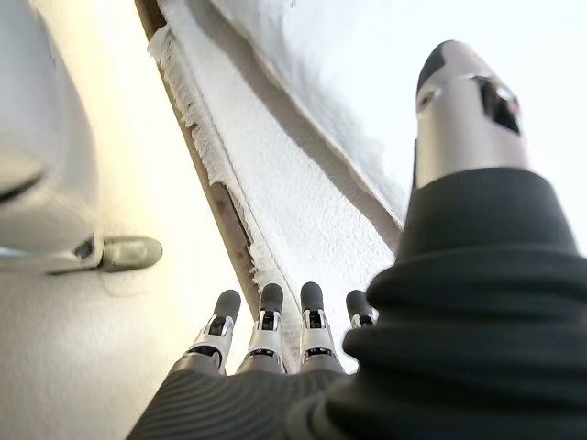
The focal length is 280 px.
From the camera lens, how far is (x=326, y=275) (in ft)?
1.345

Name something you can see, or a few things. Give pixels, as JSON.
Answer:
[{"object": "rug", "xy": [293, 211]}, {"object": "dark ribbed cover", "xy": [477, 348]}, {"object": "floor", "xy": [120, 148]}]

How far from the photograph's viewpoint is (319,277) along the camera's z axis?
0.410 metres

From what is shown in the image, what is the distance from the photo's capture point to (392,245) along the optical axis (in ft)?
1.344
